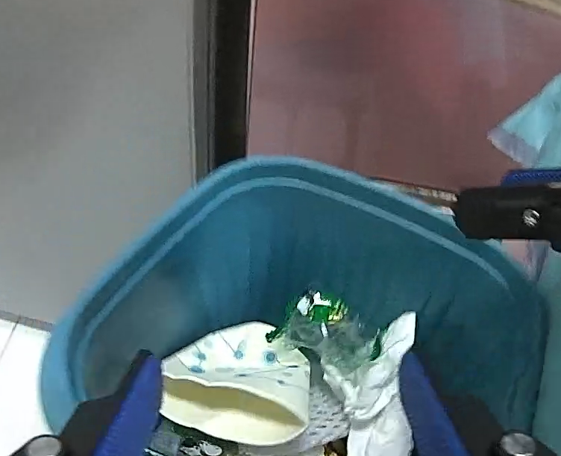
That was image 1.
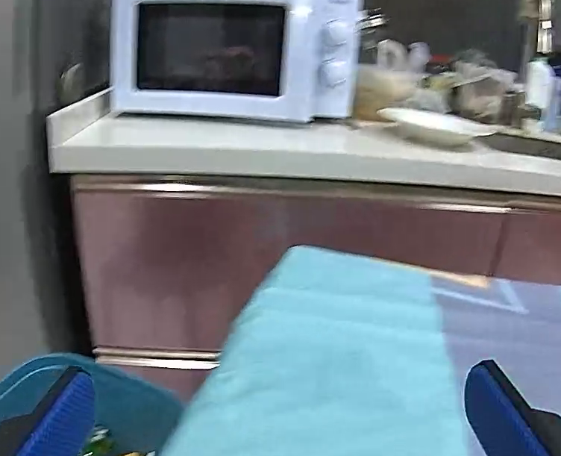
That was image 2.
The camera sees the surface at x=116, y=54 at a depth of 77.4 centimetres.
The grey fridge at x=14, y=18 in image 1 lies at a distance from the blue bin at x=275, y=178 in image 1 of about 38.3 centimetres.
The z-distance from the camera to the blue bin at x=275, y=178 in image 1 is 25.0 centimetres.
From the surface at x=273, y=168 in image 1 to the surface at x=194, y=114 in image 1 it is 28.1 centimetres.
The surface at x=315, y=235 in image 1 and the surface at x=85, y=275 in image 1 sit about 56.4 centimetres from each other.
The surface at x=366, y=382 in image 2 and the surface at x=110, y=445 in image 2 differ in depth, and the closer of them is the surface at x=366, y=382 in image 2.
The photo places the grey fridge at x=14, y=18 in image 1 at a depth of 40.4 centimetres.
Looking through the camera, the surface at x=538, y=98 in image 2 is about 118.2 centimetres away.
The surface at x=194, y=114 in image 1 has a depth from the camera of 49.7 centimetres.
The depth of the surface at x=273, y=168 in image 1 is 24.9 centimetres.
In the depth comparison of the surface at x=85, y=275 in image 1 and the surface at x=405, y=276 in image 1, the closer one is the surface at x=405, y=276 in image 1.
